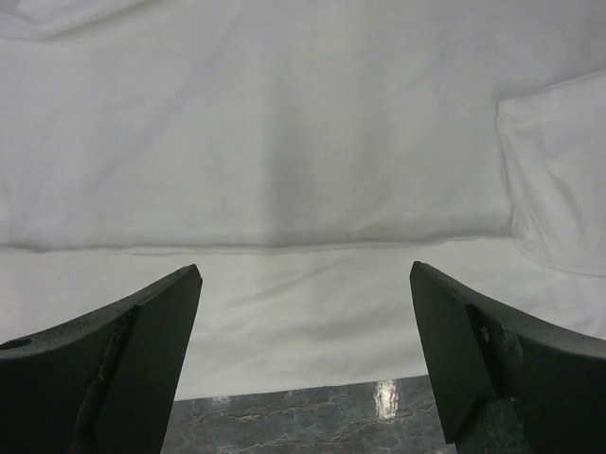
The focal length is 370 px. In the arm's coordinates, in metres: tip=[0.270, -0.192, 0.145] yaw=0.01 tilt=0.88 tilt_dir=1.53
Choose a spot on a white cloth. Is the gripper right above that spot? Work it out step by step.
White cloth: pixel (552, 130)
Spot straight below the gripper: (297, 253)
Error right in the image ~ 0.194 m
Error up in the image ~ 0.092 m
Image right, in the arm's axes = (cos(yaw), sin(yaw)) = (cos(0.01), sin(0.01)) = (1.000, 0.010)
Image up, in the arm's axes = (-sin(yaw), cos(yaw)) = (-0.010, 1.000)
Move = error right * image right + error up * image up = 0.194 * (1.000, 0.010) + 0.092 * (-0.010, 1.000) = (0.193, 0.094) m
Goal = tip + move = (0.270, -0.192) + (0.193, 0.094) = (0.463, -0.098) m
Length of the move = sqrt(0.193**2 + 0.094**2) = 0.215 m
Lined up (within 0.02 m)? 0.215 >= 0.02, so no
